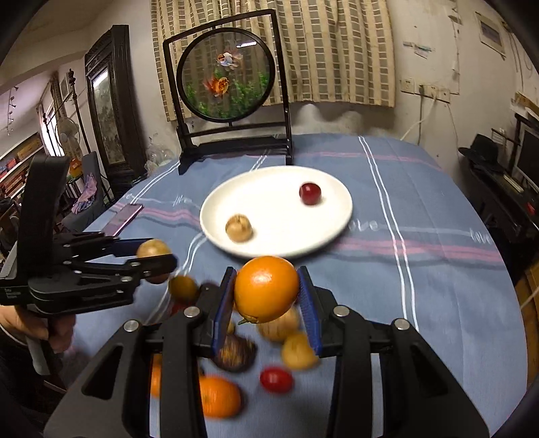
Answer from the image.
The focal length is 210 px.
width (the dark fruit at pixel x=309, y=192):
3.8 cm.
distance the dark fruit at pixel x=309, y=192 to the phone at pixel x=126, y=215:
42.9 cm.
